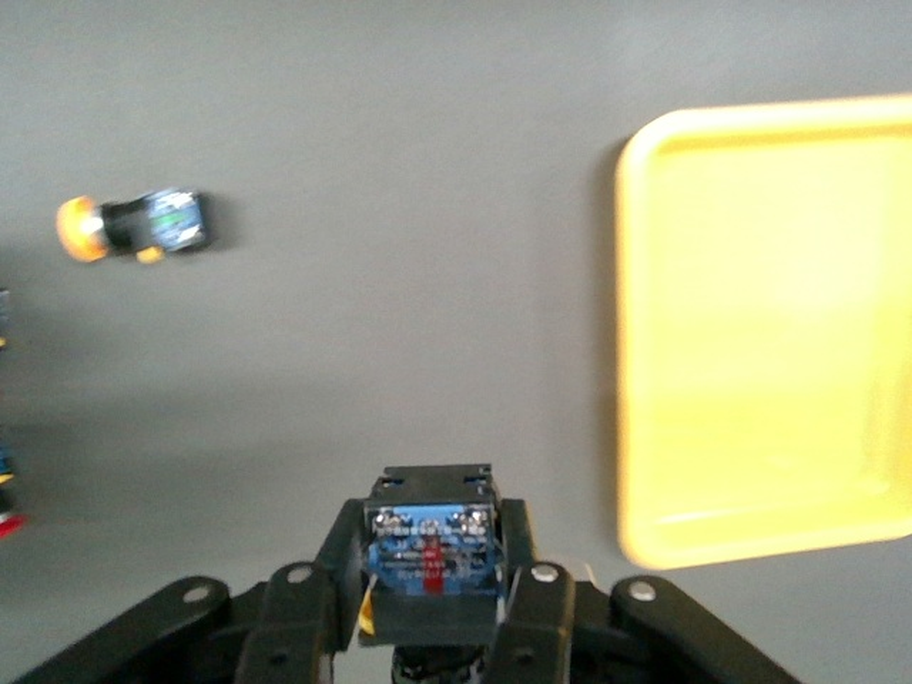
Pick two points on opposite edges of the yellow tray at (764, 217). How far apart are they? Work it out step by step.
Physical span ~ 33.4 cm
Edge pixels: (764, 106), (764, 555)
Apparent span = 555 - 106 = 449 px
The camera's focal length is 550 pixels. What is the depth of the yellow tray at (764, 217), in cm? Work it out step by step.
Depth = focal length * physical span / apparent span = 550 * 33.4 / 449 = 40.9 cm
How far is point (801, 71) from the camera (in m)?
0.38
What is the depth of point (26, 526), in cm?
40.7
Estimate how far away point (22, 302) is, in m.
0.37
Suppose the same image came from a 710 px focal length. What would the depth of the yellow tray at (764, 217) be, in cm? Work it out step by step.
Depth = focal length * physical span / apparent span = 710 * 33.4 / 449 = 52.8 cm
